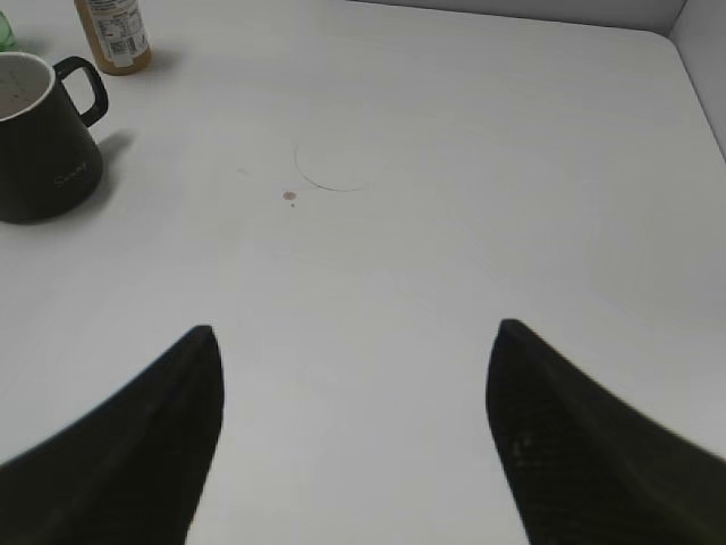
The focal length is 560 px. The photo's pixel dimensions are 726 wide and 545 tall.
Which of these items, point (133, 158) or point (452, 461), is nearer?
point (452, 461)

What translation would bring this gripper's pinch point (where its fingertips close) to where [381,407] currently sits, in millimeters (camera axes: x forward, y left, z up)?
(210, -11, -67)

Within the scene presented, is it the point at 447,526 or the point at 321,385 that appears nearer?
the point at 447,526

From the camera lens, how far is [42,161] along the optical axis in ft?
1.22

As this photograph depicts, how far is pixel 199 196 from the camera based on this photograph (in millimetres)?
430

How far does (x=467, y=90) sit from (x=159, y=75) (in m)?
0.29

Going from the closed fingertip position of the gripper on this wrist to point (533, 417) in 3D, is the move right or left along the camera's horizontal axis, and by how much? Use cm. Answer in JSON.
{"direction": "right", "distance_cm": 3.0}

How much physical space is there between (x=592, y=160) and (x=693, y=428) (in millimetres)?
234

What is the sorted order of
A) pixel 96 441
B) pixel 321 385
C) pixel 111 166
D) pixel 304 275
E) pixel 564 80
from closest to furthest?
pixel 96 441, pixel 321 385, pixel 304 275, pixel 111 166, pixel 564 80

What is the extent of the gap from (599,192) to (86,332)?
1.283 feet

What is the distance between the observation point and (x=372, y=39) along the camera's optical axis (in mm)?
582

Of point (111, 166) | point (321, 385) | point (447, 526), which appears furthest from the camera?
point (111, 166)

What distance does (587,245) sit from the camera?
41.7cm

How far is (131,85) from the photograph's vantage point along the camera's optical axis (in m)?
0.51

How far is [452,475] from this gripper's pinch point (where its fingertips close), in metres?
0.22

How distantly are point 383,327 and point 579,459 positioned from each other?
28.5 centimetres

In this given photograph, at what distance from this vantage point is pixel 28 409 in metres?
0.32

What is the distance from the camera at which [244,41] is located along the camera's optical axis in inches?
22.33

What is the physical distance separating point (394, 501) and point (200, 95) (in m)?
0.38

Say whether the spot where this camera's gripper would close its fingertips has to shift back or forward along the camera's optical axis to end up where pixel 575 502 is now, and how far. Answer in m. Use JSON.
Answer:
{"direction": "back", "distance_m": 0.039}

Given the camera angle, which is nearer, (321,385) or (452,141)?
(321,385)

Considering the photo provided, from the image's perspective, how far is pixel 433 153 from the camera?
1.554 feet

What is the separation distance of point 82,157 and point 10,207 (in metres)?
0.06

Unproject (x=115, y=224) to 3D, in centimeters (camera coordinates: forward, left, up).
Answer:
(40.9, 18.3, 2.0)

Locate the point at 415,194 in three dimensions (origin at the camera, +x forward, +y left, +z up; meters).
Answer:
(0.442, -0.040, 0.045)

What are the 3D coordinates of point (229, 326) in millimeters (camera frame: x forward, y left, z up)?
(360, 88, -48)

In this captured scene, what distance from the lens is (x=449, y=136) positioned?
1.604ft
